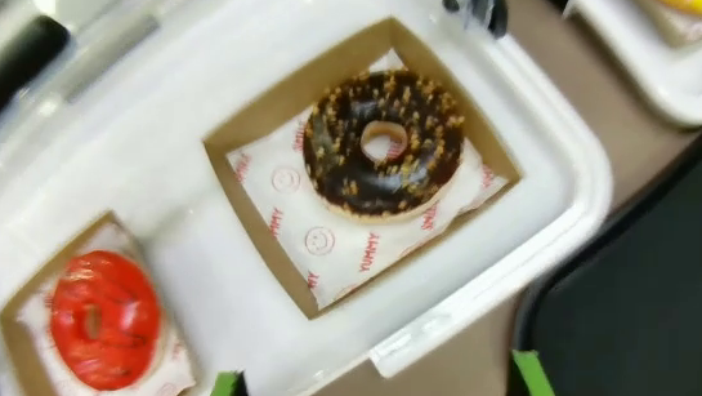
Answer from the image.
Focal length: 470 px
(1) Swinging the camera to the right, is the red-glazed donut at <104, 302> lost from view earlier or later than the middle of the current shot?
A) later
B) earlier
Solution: B
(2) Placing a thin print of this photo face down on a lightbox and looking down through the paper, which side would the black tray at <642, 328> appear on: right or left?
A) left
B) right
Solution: A
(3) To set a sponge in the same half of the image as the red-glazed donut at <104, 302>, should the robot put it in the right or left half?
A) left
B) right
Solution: A
